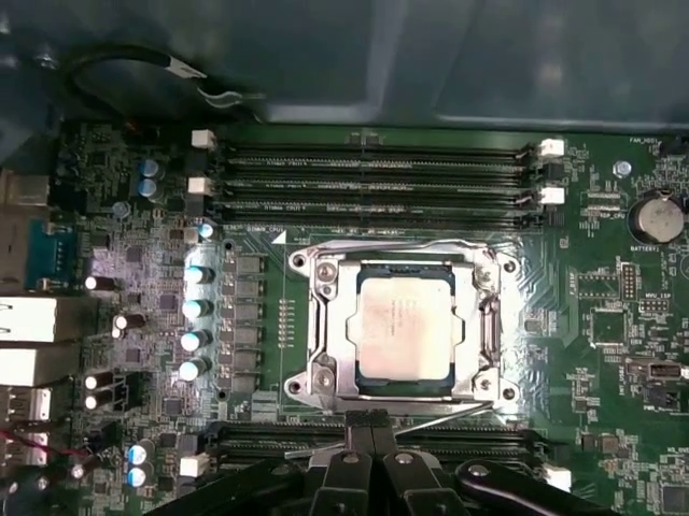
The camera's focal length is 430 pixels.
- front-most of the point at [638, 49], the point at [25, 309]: point at [638, 49]
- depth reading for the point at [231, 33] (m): 0.134
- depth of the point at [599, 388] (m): 0.188
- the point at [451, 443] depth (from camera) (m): 0.183
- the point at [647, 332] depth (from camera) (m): 0.189
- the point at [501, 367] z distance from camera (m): 0.188
